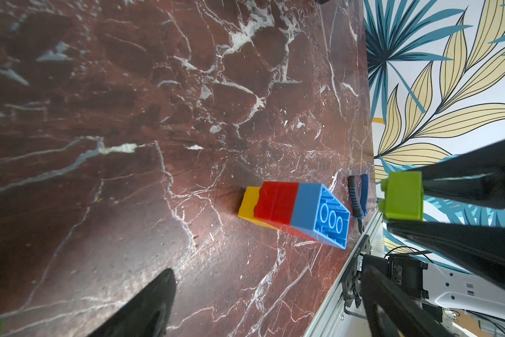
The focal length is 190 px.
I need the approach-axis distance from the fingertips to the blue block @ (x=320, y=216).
1.7 inches
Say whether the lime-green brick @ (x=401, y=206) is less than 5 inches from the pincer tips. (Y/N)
Y
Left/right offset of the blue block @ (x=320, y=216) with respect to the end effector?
right 1.5 inches
